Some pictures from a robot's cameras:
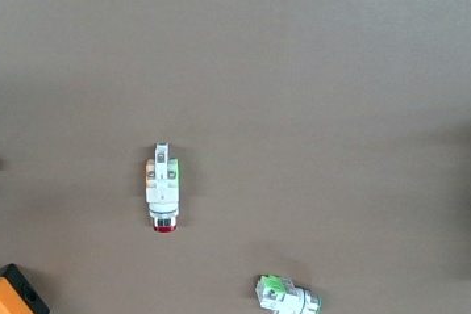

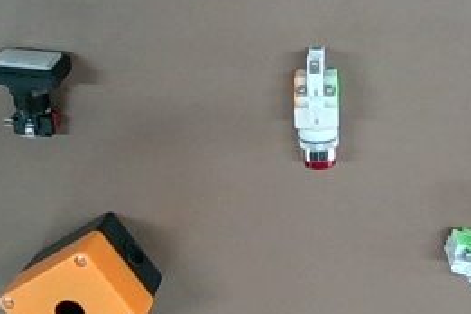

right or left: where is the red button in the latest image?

right

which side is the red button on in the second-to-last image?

left

